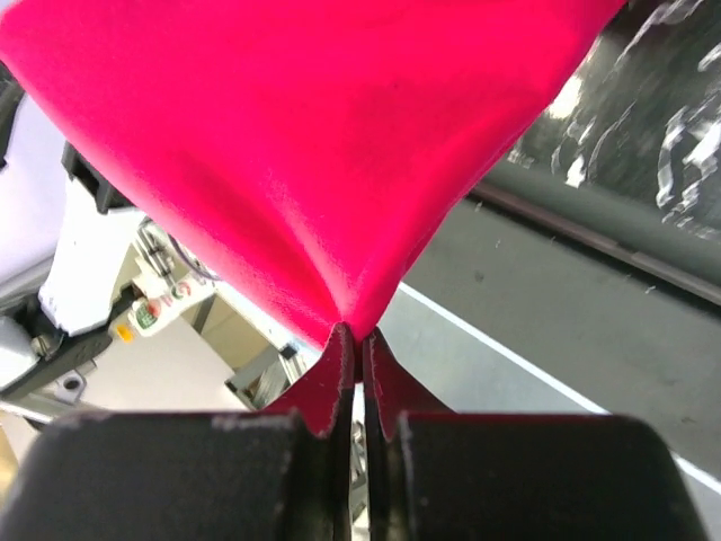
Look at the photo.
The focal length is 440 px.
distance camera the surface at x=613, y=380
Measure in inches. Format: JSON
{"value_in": 11.4}
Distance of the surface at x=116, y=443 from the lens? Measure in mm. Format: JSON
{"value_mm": 32}
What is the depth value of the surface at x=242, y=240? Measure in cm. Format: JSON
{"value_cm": 15.6}
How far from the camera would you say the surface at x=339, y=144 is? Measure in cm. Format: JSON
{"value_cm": 15.3}
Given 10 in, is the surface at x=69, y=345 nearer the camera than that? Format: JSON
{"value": false}
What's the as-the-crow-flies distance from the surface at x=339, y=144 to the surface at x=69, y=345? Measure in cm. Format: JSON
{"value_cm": 51.8}
